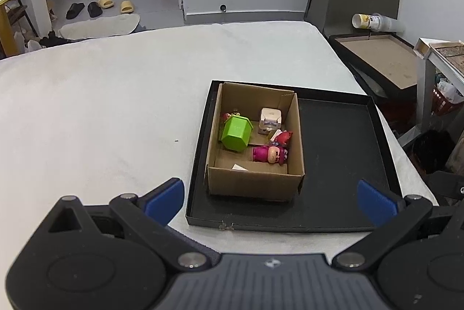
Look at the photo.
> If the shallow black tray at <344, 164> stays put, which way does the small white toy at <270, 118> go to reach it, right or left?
right
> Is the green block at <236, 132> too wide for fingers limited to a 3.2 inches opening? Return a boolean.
false
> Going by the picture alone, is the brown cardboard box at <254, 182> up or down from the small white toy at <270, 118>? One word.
down
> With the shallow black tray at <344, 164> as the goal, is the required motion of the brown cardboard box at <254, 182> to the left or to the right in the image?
right
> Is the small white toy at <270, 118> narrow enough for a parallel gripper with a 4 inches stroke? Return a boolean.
true
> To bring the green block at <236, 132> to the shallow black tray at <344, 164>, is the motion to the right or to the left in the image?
right
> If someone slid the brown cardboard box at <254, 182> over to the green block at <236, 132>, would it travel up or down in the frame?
up
